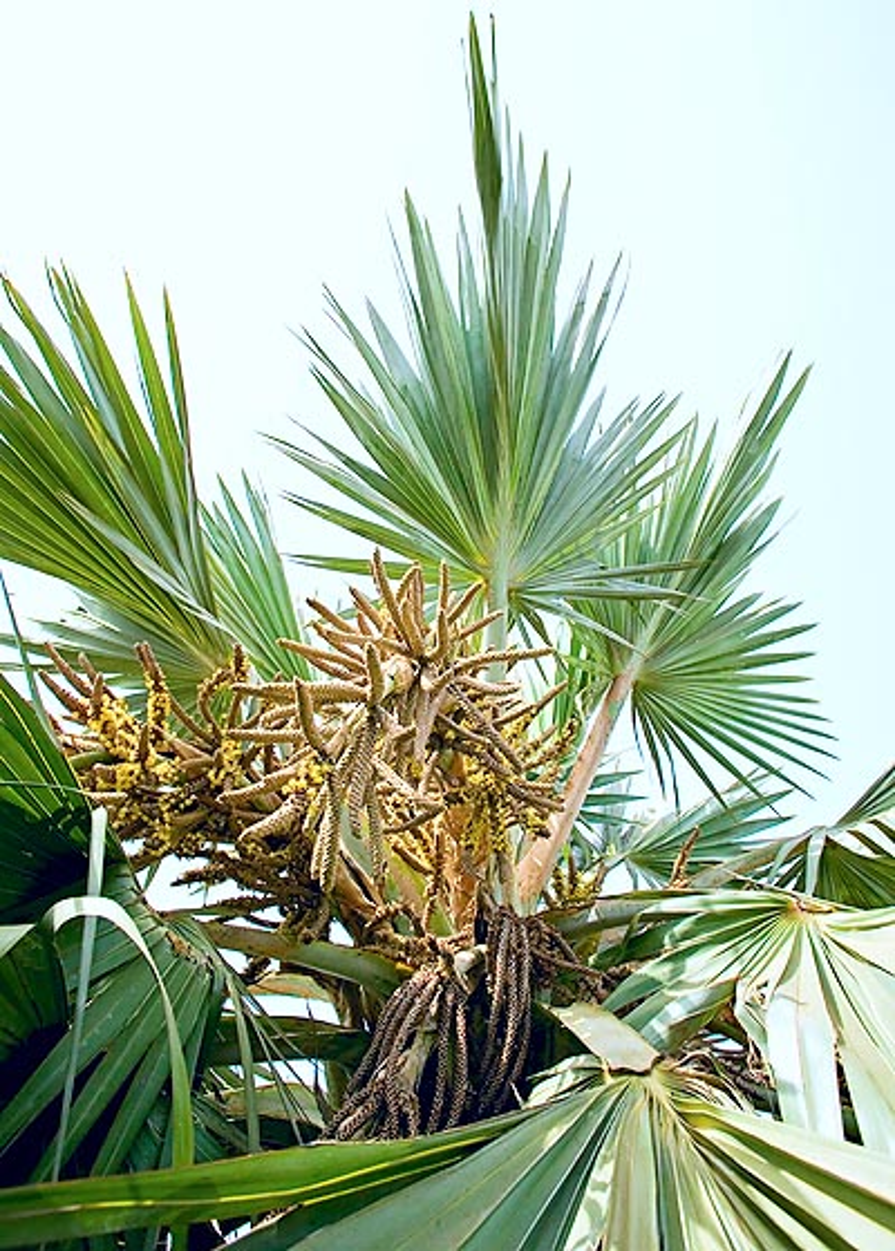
What's the real length of the palm leaf segment at x=488, y=410, longest dimension? -> About 1.17 m
